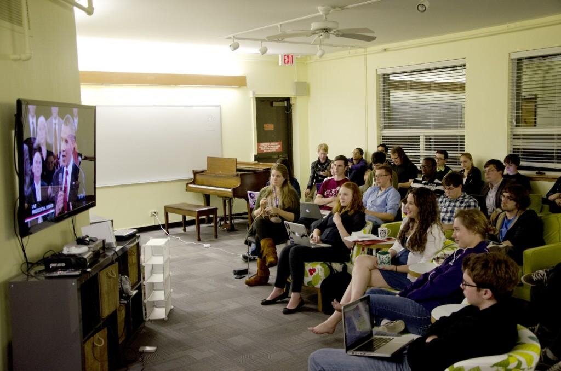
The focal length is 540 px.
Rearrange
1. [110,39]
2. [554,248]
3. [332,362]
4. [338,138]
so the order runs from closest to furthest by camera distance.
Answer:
[332,362]
[554,248]
[110,39]
[338,138]

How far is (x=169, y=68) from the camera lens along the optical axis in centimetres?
946

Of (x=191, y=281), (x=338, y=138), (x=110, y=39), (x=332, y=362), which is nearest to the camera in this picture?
(x=332, y=362)

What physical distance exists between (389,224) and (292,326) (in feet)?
4.96

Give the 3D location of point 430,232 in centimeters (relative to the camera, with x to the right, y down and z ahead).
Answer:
(118, 37, 428)

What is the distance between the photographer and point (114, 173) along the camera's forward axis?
909 cm

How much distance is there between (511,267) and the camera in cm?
257

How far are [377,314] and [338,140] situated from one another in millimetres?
7364

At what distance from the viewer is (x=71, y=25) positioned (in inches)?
184

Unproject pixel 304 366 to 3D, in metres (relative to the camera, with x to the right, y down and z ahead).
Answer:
(0.18, 1.32, 3.96)

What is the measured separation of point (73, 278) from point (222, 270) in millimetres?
3426

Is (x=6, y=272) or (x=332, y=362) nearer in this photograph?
(x=332, y=362)

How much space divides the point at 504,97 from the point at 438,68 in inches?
53.0

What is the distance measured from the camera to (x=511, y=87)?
7.94 m

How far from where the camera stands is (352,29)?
600cm

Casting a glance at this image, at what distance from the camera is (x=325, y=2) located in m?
6.08

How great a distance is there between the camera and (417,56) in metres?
9.12

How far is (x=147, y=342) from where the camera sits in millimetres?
4516

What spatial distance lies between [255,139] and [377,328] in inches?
305

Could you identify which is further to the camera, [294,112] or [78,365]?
[294,112]

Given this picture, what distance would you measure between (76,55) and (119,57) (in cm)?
431

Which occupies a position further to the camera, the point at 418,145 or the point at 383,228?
the point at 418,145

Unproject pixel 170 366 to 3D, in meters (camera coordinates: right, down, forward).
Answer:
(-0.82, 1.35, 4.05)
